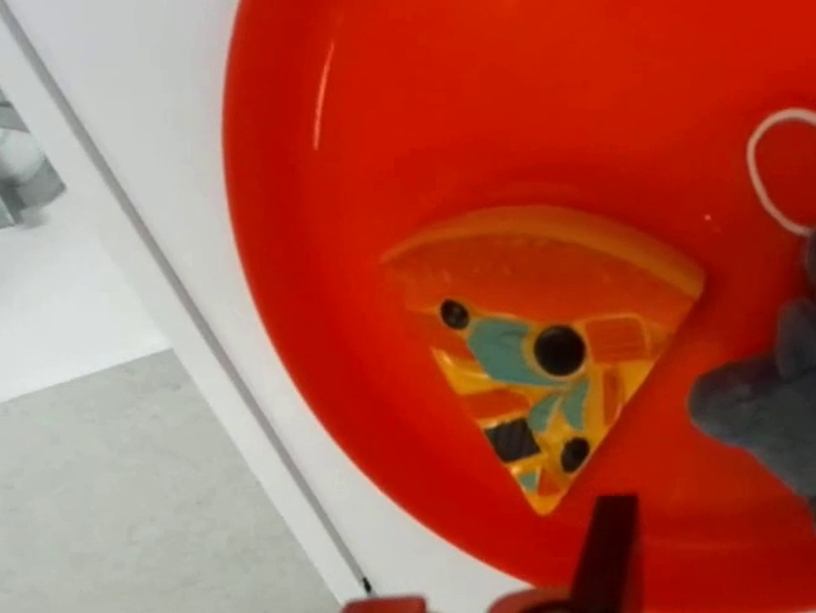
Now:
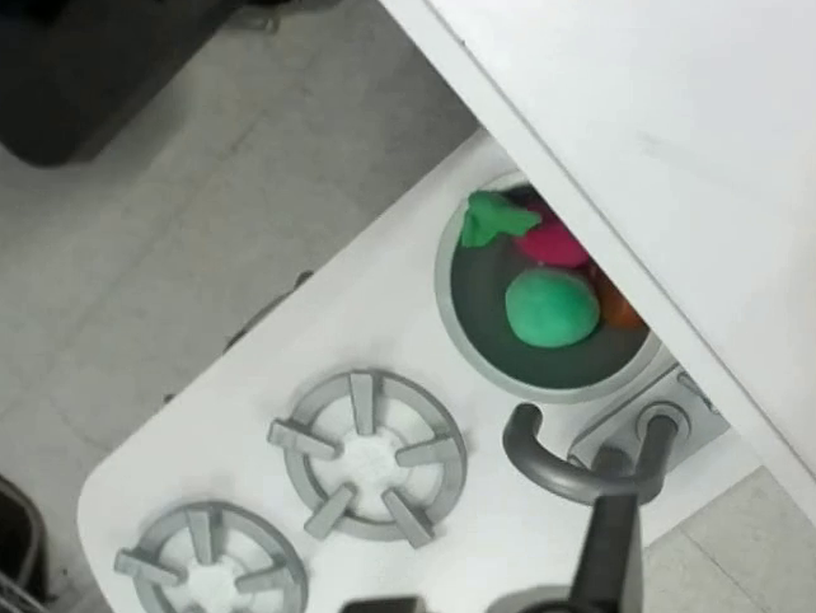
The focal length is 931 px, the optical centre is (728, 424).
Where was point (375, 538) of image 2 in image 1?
out of view
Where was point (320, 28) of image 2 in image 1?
out of view
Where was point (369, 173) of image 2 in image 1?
out of view
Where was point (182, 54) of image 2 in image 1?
out of view
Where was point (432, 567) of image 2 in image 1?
[21, 253]
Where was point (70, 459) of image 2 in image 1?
out of view
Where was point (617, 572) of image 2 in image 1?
on the gripper
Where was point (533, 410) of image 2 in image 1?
hidden
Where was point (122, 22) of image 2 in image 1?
out of view
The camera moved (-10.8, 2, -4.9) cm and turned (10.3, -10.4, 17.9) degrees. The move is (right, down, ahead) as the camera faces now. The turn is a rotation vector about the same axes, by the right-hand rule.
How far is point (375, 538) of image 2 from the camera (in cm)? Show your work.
Same point in image 1: out of view, so can't triangulate
Depth by eye ~ 71.2 cm
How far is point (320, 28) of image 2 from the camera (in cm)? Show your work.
Same point in image 1: out of view, so can't triangulate
Depth by eye ~ 104.8 cm
